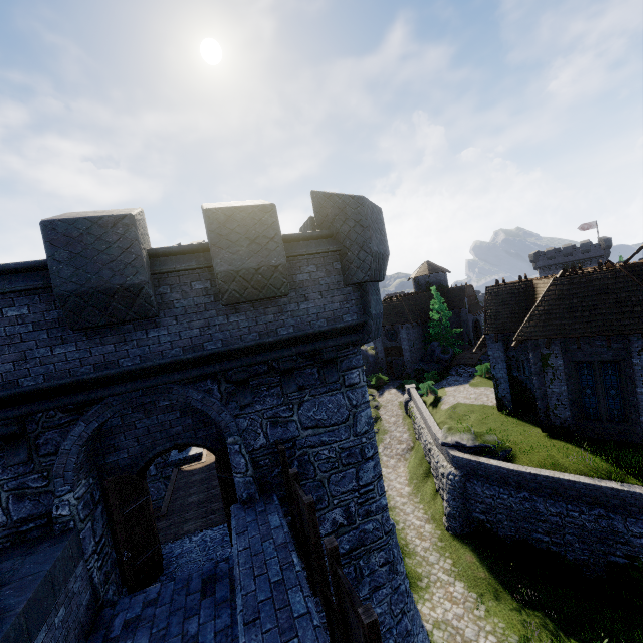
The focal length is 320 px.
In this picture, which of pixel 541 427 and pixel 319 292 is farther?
pixel 541 427

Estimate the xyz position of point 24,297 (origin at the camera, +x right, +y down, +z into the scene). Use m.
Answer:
(-5.04, -0.40, 5.46)

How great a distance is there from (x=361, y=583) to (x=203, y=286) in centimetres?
791

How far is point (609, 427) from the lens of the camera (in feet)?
56.4

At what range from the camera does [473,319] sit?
48719 millimetres

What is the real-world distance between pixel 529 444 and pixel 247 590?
63.3 feet

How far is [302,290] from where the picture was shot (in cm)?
695

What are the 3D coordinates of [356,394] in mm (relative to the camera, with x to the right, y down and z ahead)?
(844, 1774, 7828)

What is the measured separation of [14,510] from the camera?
577 centimetres

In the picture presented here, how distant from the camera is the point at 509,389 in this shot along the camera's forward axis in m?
23.0

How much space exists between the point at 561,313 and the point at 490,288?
634 cm

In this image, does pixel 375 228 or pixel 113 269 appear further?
pixel 375 228

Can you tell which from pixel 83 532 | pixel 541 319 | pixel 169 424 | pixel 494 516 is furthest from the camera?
pixel 541 319

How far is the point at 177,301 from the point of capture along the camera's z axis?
6188 millimetres

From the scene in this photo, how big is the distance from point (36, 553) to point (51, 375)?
294cm

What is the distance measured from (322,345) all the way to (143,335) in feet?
11.6

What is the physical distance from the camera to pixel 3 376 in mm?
5363

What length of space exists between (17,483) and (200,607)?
13.0 ft

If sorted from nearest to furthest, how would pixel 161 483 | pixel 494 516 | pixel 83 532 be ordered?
1. pixel 83 532
2. pixel 161 483
3. pixel 494 516

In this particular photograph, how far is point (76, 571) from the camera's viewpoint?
5645 millimetres

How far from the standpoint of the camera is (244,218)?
6.11 metres

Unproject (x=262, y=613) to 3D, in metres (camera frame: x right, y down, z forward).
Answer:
(-0.78, 3.87, 4.27)
